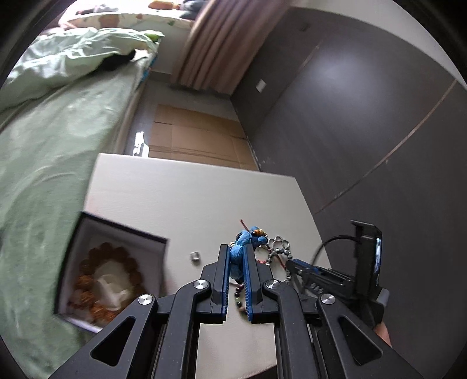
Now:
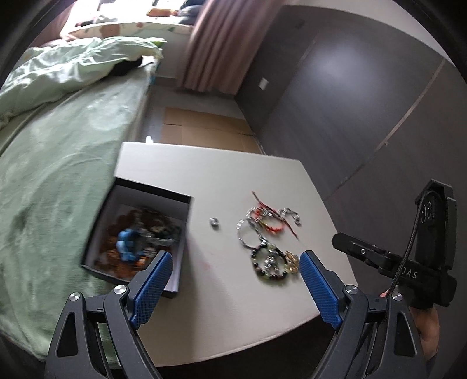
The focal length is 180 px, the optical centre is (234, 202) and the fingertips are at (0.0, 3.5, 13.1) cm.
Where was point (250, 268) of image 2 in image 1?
[234, 308]
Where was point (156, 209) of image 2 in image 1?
[129, 244]
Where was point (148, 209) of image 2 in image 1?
[121, 242]
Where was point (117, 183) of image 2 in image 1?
[85, 216]
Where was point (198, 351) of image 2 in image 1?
out of view
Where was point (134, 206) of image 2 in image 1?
[107, 238]
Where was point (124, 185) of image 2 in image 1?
[93, 219]
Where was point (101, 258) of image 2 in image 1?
[75, 296]
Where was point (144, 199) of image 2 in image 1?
[115, 233]
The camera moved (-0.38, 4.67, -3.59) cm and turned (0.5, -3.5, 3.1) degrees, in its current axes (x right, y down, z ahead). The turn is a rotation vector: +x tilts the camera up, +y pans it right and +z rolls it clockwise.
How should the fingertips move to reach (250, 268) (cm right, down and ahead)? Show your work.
In image 1: (234, 308)
Lens distortion: too large to triangulate
Depth ≈ 24.5 cm
Right of the camera ≈ 2.3 cm
Down from the camera ≈ 9.4 cm
From the fingertips = (right, down, depth) - fingertips = (2.3, 9.4, 24.5) - (0.0, 3.5, 13.1) = (2.3, 5.9, 11.4) cm
Between the fingers? no
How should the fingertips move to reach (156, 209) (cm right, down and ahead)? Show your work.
In image 1: (129, 244)
Lens distortion: too large to triangulate
Depth ≈ 21.6 cm
Right of the camera ≈ -10.1 cm
Down from the camera ≈ 0.8 cm
From the fingertips = (right, down, depth) - fingertips = (-10.1, 0.8, 21.6) - (0.0, 3.5, 13.1) = (-10.1, -2.7, 8.5) cm
Between the fingers? no
